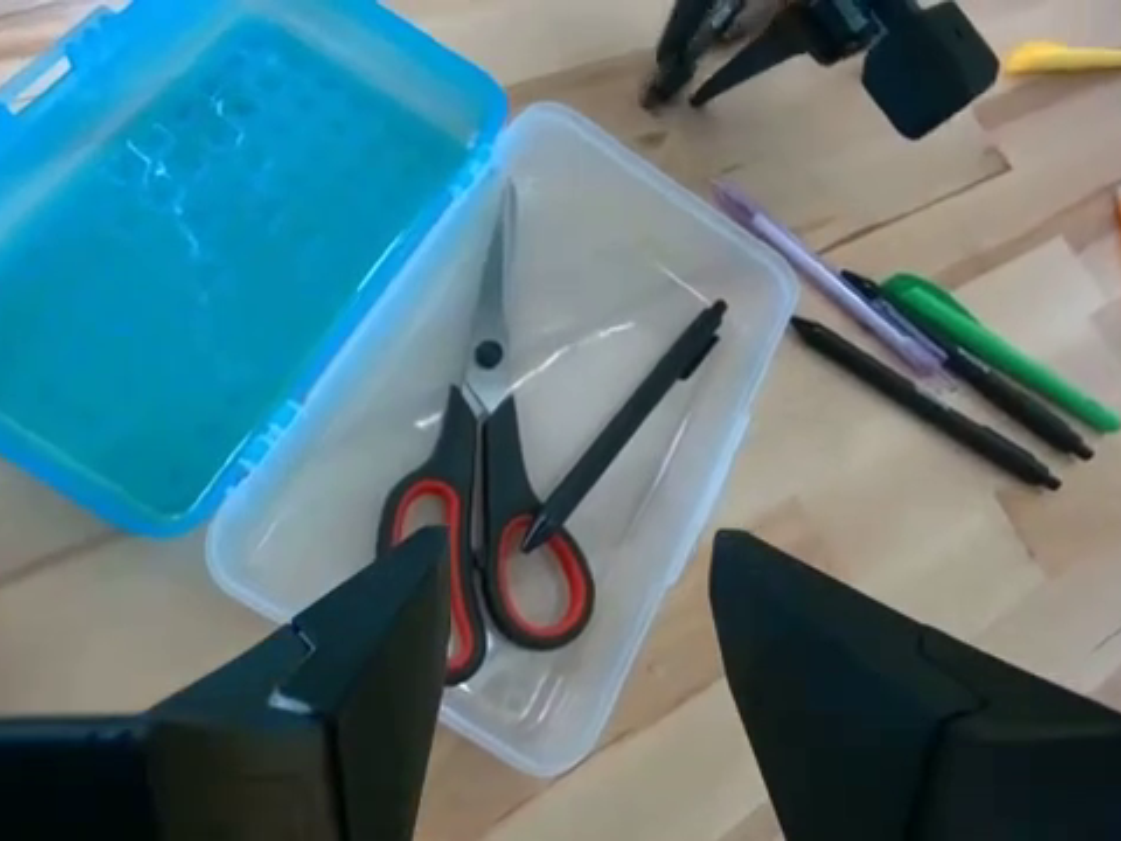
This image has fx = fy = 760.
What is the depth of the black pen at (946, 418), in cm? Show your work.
Actual span ≈ 14.7 cm
Edge pixels: (792, 323), (1059, 487)
Span in the image = √((1059 - 792)² + (487 - 323)²) = 313 px
Depth = focal length · actual span / span in the image = 760 · 14.7 / 313 = 35.7 cm
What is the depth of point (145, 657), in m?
0.24
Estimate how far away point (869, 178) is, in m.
0.38
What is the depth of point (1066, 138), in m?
0.42
